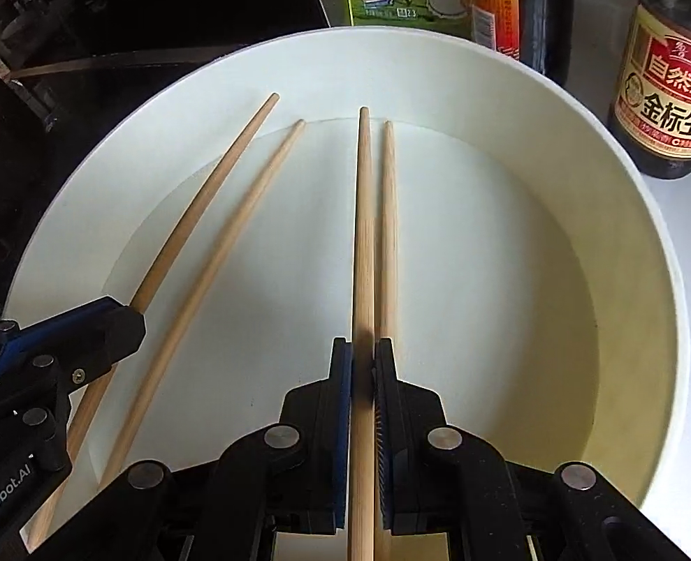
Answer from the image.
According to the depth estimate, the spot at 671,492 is 133 millimetres from the camera.
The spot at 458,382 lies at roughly 161 millimetres from the camera.
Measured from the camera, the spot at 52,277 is 202 millimetres away.
